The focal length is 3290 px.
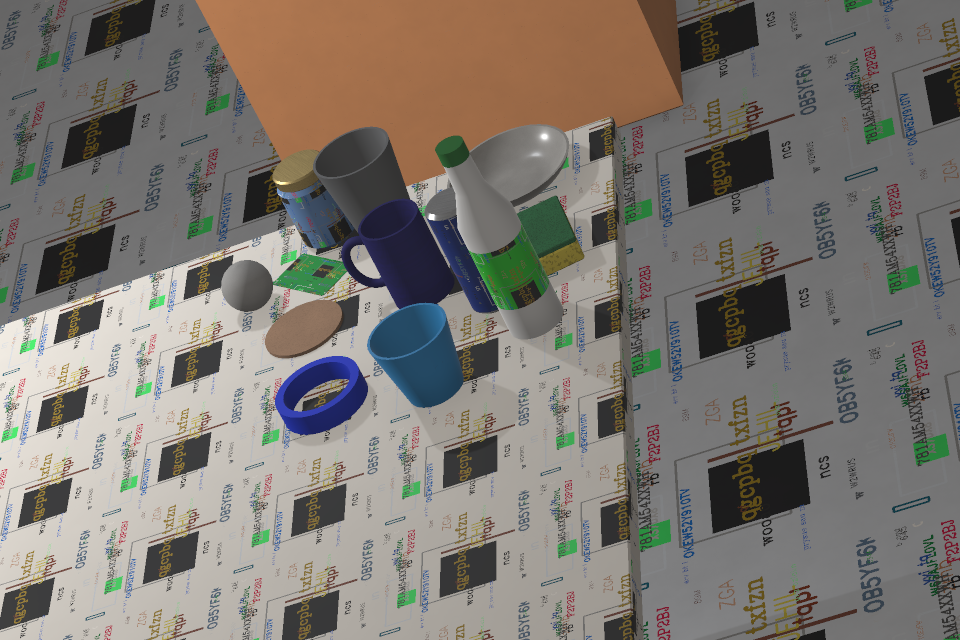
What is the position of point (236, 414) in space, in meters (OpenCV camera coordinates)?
(-0.256, 0.100, 3.469)

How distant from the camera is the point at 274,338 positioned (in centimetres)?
354.8

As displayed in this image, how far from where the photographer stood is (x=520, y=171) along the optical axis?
3613 millimetres

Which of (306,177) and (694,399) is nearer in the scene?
(306,177)

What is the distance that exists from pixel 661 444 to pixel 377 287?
0.77m

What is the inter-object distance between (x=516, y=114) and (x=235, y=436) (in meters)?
1.45

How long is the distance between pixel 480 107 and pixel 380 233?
1.32 meters

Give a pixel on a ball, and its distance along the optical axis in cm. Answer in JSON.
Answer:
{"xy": [247, 285], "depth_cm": 357.8}

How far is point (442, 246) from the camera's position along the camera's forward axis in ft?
11.11

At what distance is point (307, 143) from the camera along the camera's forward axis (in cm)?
482.8

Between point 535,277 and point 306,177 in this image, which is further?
point 306,177

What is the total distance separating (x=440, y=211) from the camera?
11.020ft

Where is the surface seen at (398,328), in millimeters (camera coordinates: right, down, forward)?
(-83, 9, 3359)

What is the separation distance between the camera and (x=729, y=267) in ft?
14.51

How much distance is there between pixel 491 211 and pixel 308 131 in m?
1.57

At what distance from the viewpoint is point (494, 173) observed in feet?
11.91

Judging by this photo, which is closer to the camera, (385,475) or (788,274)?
(385,475)

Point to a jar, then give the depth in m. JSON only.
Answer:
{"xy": [310, 202], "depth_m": 3.614}

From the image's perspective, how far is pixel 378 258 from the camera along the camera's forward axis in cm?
345.2
